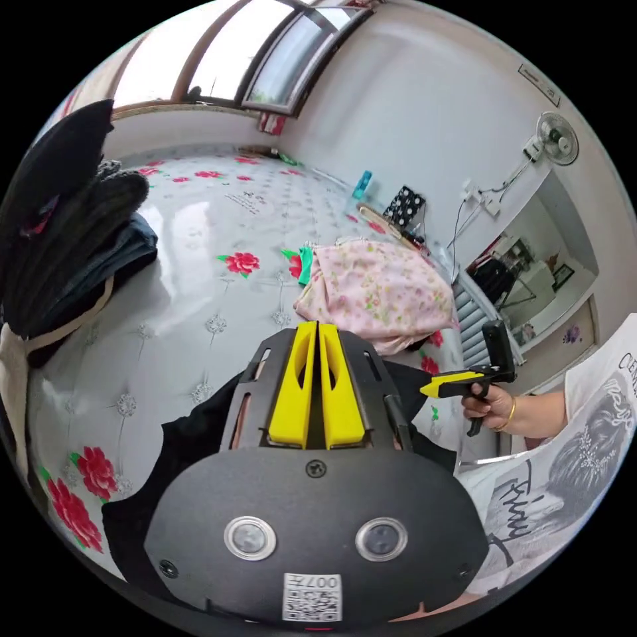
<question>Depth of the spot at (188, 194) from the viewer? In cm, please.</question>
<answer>46.7</answer>
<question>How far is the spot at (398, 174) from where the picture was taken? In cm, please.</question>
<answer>108.9</answer>
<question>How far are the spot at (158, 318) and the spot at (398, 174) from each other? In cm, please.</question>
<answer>165.6</answer>
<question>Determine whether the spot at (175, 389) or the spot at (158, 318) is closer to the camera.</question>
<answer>spot at (175, 389)</answer>
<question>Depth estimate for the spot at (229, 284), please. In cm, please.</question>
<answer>33.5</answer>
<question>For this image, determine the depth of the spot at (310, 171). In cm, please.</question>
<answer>130.8</answer>
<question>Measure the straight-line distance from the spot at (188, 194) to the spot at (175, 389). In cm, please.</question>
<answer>66.7</answer>
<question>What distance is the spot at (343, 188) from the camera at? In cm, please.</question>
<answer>128.3</answer>
